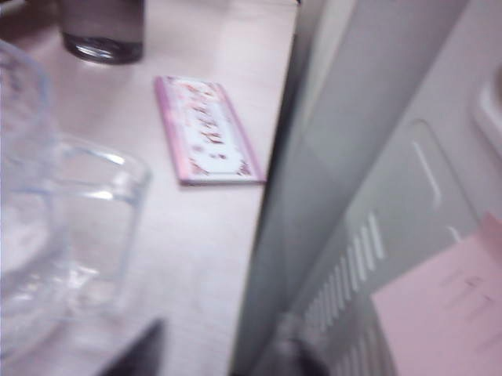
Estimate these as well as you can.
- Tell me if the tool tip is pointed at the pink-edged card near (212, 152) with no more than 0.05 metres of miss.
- Yes
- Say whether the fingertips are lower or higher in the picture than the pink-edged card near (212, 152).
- Lower
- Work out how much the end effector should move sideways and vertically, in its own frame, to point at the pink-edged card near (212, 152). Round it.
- Left 0.03 metres; down 0.02 metres
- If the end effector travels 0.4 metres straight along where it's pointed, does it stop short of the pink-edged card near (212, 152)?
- No
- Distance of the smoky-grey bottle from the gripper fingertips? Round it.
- 0.29 metres
